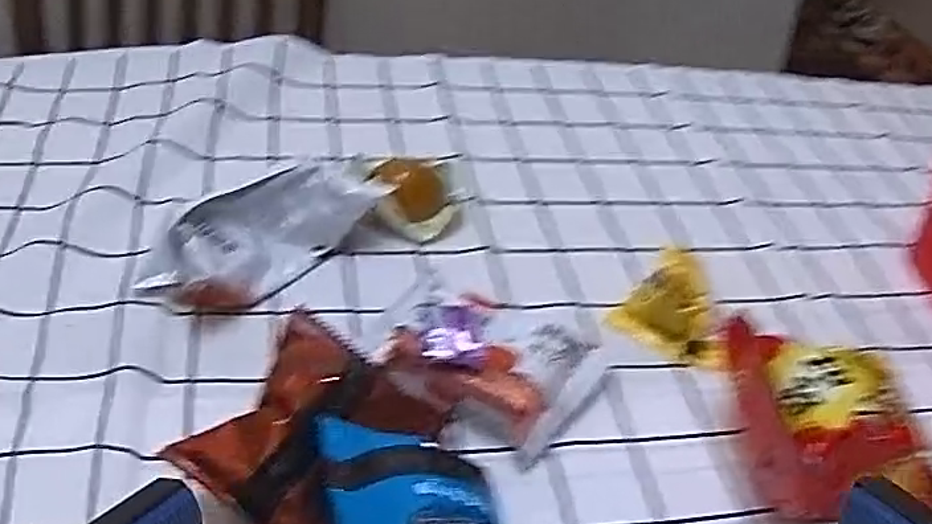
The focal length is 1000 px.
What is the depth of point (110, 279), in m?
0.464
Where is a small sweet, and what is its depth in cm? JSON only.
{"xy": [822, 417], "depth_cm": 37.4}
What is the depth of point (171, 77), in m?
0.630
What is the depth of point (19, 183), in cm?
52.1
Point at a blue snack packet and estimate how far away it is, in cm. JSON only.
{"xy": [411, 506], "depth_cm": 32.2}
